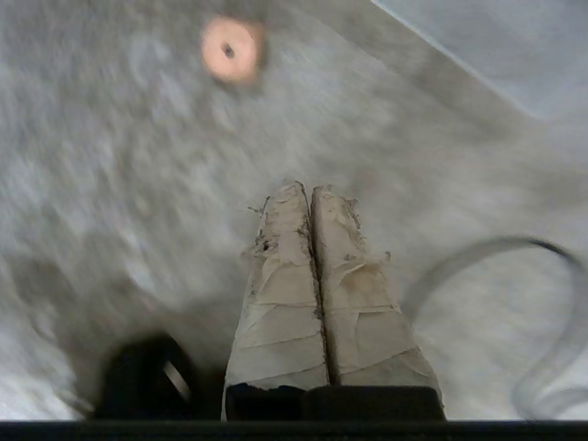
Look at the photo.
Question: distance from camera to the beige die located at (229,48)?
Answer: 35.6 cm

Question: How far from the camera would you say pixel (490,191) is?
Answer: 44.8 cm

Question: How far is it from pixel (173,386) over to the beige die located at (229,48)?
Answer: 42.1 cm

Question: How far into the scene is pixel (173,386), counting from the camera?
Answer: 51.1 cm

